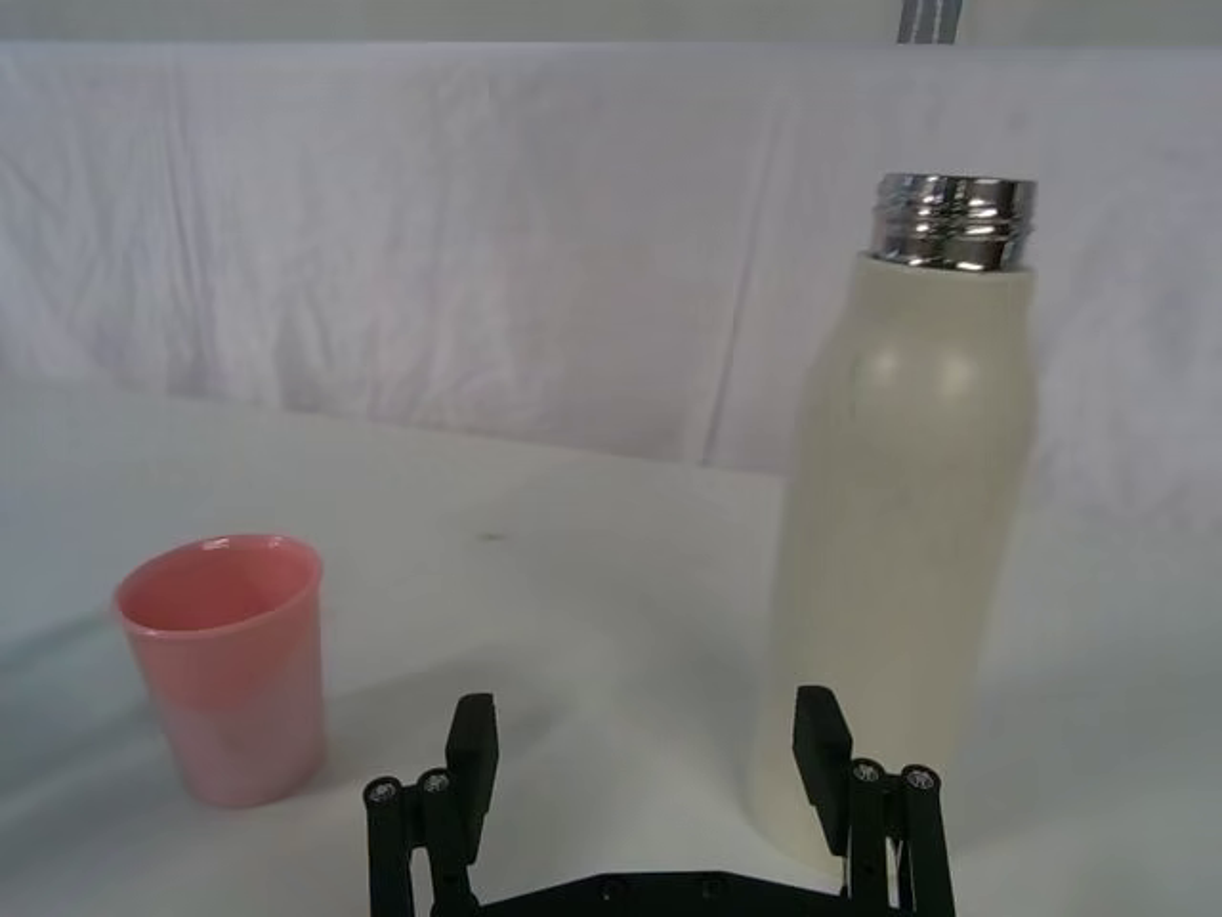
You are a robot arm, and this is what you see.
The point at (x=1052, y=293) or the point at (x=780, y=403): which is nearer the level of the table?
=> the point at (x=780, y=403)
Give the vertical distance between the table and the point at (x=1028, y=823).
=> roughly 0.0 cm
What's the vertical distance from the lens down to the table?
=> roughly 22.7 cm
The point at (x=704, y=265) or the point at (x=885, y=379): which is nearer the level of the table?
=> the point at (x=704, y=265)
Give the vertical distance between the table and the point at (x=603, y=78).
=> roughly 28.1 cm
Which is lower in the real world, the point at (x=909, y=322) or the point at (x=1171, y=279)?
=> the point at (x=1171, y=279)
